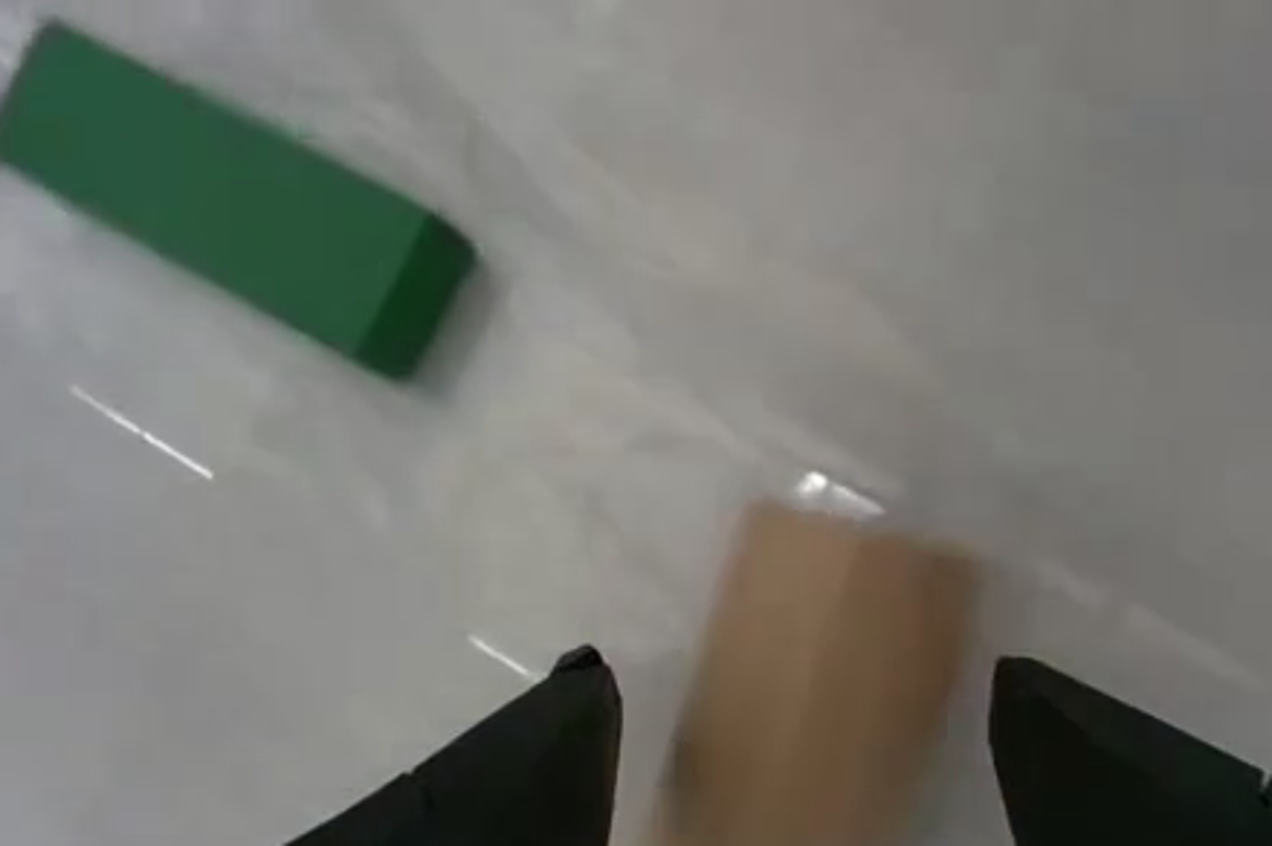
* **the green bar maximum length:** 8 centimetres.
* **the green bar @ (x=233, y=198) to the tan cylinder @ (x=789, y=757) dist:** 12 centimetres.
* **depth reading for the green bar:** 14 centimetres.
